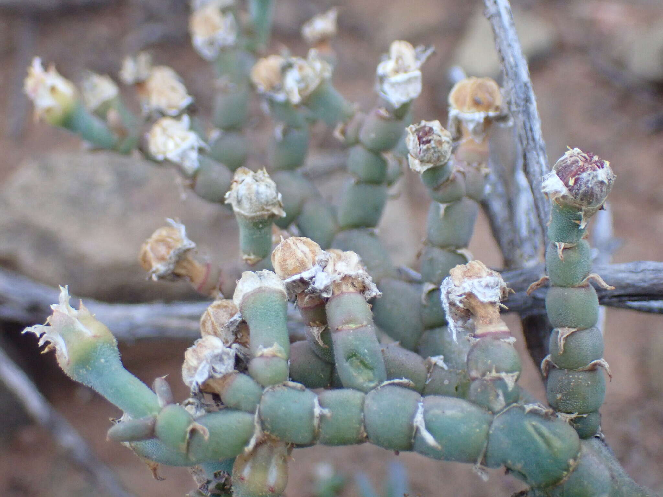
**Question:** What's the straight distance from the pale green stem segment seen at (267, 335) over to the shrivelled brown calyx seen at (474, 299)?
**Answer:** 2.3 cm

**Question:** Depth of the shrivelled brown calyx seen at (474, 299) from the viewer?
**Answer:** 9.6 cm

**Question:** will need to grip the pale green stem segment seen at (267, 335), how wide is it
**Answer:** 0.4 cm

